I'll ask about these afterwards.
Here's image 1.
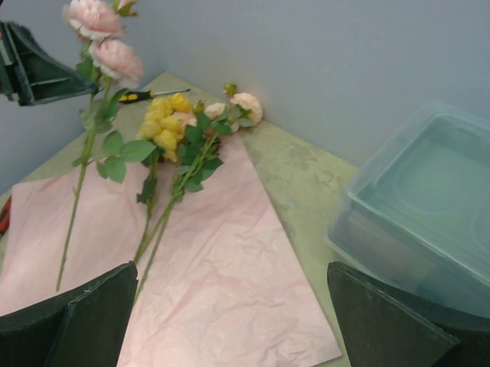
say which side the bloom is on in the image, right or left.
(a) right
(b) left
(b)

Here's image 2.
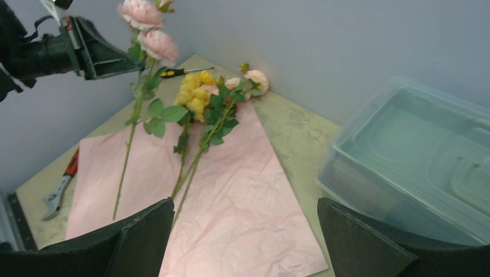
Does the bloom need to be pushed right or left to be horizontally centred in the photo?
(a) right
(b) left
(a)

